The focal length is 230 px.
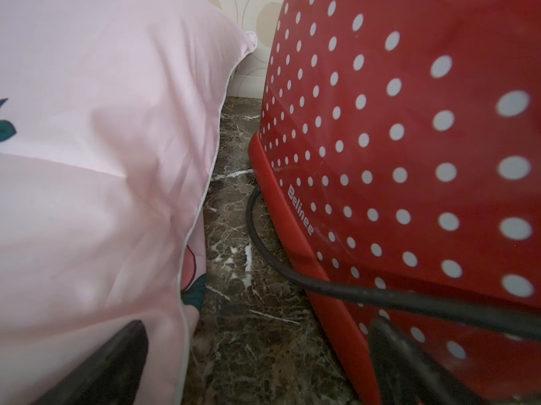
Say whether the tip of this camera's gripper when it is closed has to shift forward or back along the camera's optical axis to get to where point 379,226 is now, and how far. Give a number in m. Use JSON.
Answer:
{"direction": "forward", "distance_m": 0.020}

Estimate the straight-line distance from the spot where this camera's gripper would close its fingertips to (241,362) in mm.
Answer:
78

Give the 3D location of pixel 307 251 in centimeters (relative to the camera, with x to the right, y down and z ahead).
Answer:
(2.8, 3.5, 17.7)

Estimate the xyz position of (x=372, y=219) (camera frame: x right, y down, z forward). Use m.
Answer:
(0.051, 0.008, 0.118)

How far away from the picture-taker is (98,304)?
3.42 inches

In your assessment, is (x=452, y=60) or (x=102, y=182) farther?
(x=102, y=182)

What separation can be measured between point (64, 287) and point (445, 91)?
0.15 m

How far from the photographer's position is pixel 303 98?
155 mm

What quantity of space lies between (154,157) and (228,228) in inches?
4.10

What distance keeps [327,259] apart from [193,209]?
0.10 metres

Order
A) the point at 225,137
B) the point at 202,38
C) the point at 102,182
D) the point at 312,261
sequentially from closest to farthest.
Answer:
the point at 102,182
the point at 312,261
the point at 202,38
the point at 225,137

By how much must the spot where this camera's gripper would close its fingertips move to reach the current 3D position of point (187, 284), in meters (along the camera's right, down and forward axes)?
(-0.048, -0.001, 0.048)

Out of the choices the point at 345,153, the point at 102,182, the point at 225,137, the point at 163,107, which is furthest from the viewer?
the point at 225,137

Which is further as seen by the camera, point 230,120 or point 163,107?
point 230,120

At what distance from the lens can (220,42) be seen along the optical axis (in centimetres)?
23.9

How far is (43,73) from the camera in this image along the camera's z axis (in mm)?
124

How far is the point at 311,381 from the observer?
6.09 inches

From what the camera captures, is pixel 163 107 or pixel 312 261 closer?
pixel 163 107

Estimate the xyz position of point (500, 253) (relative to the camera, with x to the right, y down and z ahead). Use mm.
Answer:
(73, 15, 77)

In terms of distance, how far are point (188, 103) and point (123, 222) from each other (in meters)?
0.11

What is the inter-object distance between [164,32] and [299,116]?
0.401 ft

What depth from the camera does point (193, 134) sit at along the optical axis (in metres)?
0.17

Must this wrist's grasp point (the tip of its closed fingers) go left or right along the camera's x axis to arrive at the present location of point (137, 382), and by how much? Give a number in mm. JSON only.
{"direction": "left", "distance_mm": 46}

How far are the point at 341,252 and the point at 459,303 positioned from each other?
68 millimetres

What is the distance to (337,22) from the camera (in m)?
0.12

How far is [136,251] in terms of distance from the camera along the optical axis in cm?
10.5

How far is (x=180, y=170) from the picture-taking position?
15.0cm
